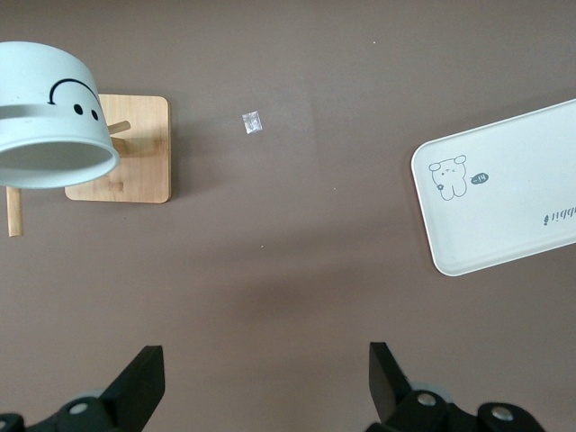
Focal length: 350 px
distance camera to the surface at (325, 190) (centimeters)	54.7
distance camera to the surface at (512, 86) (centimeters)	52.7
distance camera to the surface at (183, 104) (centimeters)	52.8
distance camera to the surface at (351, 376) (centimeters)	59.2
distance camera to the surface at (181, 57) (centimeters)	51.8
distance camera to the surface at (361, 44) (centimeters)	51.8
